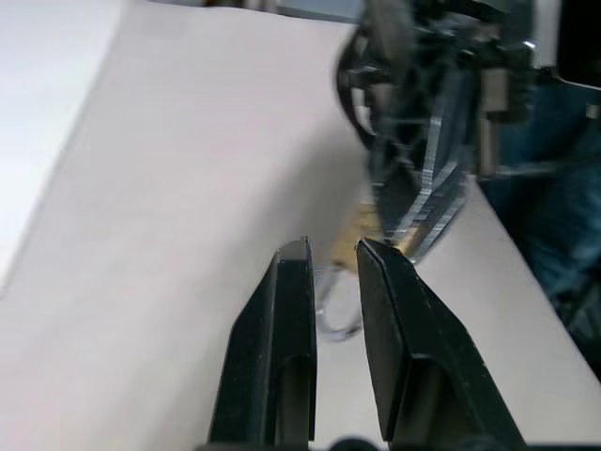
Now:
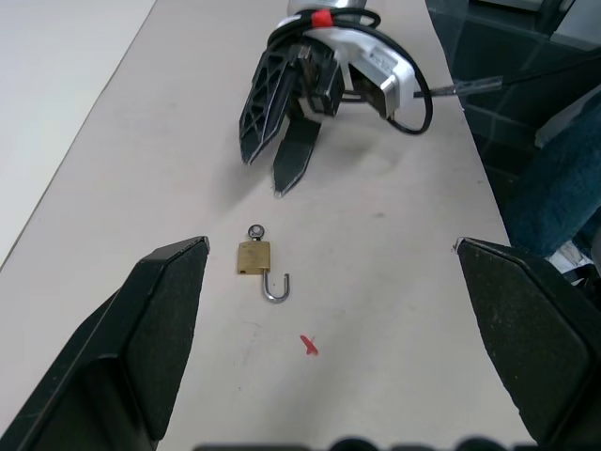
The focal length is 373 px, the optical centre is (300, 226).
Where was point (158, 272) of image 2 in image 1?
on the gripper
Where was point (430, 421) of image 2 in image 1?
out of view
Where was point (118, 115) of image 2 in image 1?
[82, 204]
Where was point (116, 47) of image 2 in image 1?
[69, 117]
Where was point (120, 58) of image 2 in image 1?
[75, 131]
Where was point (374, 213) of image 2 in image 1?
hidden
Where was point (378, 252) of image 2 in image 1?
hidden
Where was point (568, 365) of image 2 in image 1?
on the gripper
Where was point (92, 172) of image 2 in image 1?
[58, 288]
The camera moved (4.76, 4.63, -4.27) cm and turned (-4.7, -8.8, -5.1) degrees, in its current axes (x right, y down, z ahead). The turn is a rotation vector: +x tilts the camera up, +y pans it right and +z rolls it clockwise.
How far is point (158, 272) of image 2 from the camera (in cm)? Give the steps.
Same point in image 1: it moves with the camera, so can't triangulate
Depth ~ 7.3 cm
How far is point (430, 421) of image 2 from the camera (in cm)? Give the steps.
Same point in image 1: out of view, so can't triangulate
Depth ~ 18.1 cm
